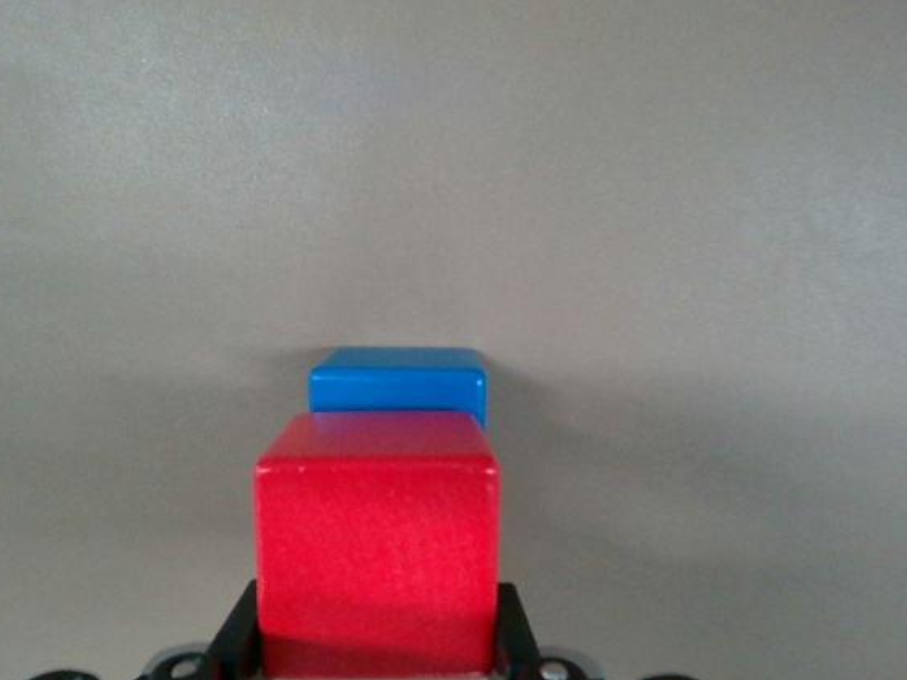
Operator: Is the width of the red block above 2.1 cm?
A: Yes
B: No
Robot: A
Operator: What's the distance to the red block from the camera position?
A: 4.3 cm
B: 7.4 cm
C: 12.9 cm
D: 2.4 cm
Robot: C
